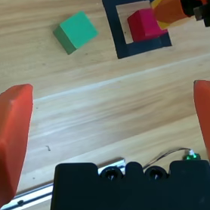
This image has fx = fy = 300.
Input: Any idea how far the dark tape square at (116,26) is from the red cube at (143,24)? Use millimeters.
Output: About 48mm
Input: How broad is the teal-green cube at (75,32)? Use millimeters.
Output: About 53mm
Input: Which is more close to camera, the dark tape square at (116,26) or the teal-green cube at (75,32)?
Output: The teal-green cube
